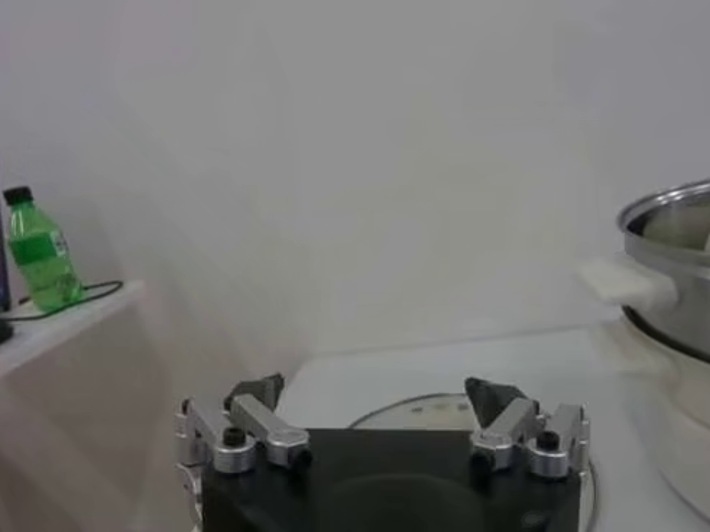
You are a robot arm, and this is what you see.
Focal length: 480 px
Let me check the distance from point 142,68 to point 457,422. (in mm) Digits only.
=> 680
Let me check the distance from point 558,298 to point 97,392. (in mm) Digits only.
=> 893
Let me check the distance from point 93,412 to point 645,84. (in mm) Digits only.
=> 1124
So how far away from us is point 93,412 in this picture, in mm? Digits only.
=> 989
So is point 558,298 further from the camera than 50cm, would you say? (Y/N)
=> Y
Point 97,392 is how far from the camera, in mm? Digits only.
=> 967
